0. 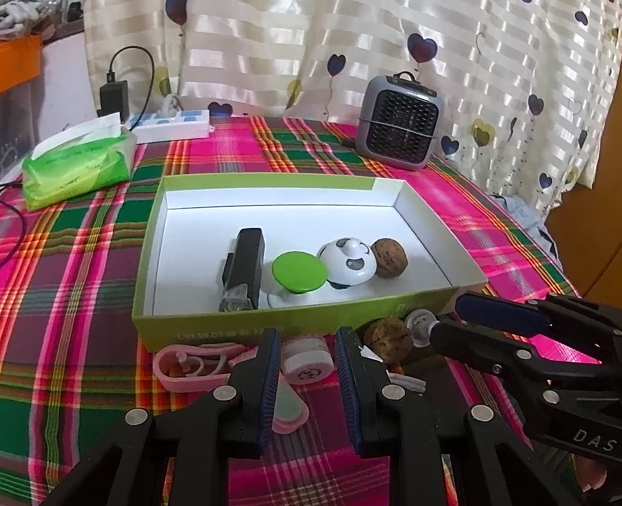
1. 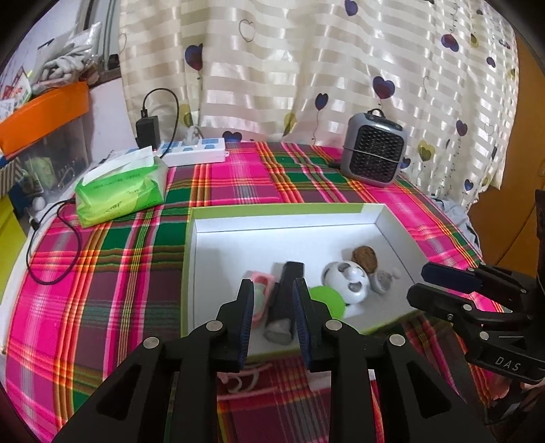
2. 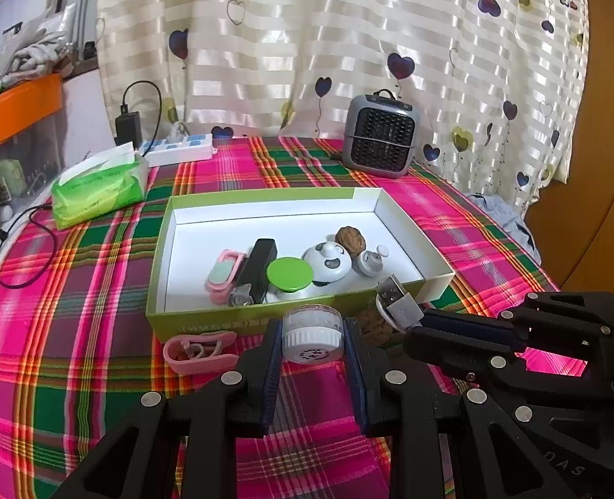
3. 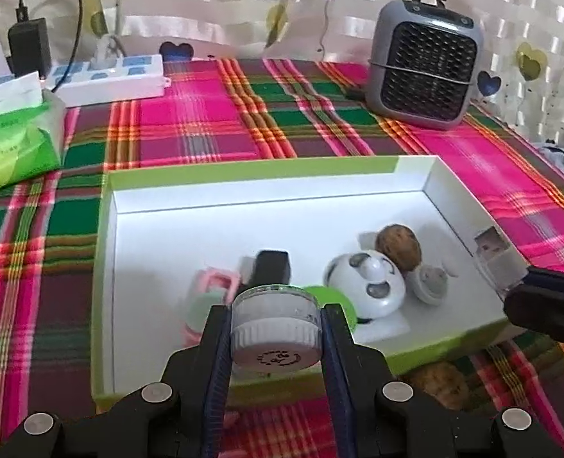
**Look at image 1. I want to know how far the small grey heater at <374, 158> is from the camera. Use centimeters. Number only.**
33.5

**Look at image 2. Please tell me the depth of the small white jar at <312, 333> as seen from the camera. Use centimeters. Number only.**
10.4

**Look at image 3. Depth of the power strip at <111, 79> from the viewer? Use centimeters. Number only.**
36.5

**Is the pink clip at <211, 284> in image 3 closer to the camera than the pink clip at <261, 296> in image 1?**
no

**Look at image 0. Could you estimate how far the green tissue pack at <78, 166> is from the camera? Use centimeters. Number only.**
23.1

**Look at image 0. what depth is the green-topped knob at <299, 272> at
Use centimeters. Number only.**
17.5

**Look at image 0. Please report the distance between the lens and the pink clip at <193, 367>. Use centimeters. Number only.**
13.6

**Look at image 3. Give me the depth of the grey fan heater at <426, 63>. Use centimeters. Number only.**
36.0

